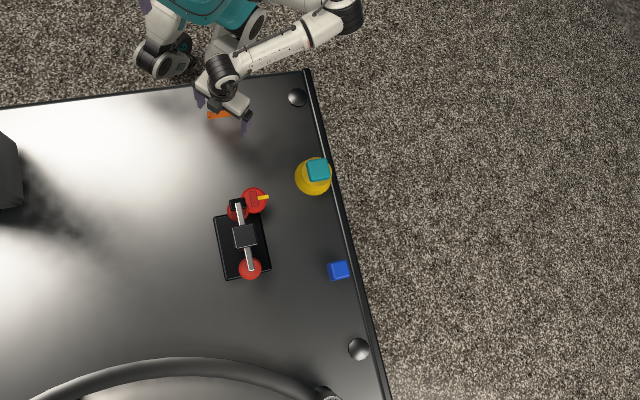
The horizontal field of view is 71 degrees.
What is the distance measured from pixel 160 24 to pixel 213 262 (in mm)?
961

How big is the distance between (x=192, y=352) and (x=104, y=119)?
0.673 meters

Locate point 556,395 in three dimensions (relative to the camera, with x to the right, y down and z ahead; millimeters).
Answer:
(1177, 973, 2220)

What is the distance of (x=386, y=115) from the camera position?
236.5 cm

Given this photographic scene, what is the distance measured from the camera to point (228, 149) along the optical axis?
1279 mm

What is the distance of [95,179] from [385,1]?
196.0cm

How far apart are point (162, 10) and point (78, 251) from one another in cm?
93.8

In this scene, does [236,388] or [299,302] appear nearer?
[236,388]

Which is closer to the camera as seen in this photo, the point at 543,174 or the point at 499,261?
the point at 499,261

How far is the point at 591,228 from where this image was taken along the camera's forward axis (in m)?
2.470

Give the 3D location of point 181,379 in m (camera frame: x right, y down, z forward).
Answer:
(-0.340, 0.441, 1.096)

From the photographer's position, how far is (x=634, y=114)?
2706 millimetres

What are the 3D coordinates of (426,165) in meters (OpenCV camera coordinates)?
(0.561, -0.182, 2.349)

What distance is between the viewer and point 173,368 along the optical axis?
3.517ft

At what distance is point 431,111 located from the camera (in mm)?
2425

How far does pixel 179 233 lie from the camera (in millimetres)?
1202

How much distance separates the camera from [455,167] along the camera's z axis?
2381 mm

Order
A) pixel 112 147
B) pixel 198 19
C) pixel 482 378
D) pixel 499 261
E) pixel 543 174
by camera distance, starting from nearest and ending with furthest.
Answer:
1. pixel 112 147
2. pixel 198 19
3. pixel 482 378
4. pixel 499 261
5. pixel 543 174

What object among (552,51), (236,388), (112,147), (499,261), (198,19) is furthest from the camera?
(552,51)

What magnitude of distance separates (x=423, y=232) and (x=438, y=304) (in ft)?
1.185

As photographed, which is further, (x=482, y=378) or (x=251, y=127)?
(x=482, y=378)

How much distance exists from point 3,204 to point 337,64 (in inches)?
67.52

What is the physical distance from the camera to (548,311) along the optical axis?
230.9 cm
